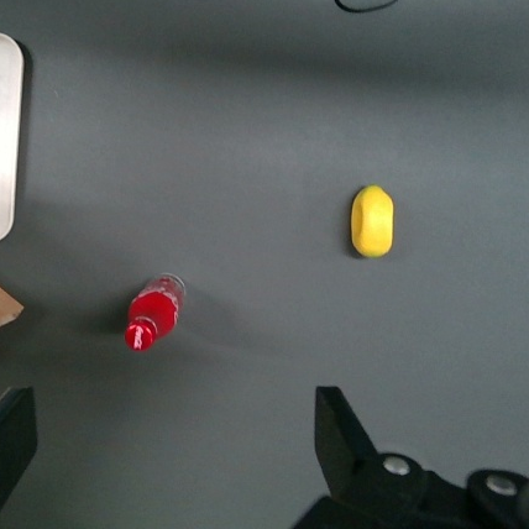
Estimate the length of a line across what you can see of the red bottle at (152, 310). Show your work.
Actual span ≈ 5.2 cm
Edge pixels: (136, 296), (172, 328)
Apparent span = √((172 − 136)² + (328 − 296)²) = 48 px
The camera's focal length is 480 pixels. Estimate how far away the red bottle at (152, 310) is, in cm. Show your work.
Depth = focal length × actual span ÷ apparent span = 480 × 5.2 ÷ 48 = 52.0 cm
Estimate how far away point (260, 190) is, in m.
0.611
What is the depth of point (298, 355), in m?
0.627
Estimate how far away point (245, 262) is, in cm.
62.0
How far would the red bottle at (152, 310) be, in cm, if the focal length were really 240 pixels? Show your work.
Depth = focal length × actual span ÷ apparent span = 240 × 5.2 ÷ 48 = 26.0 cm
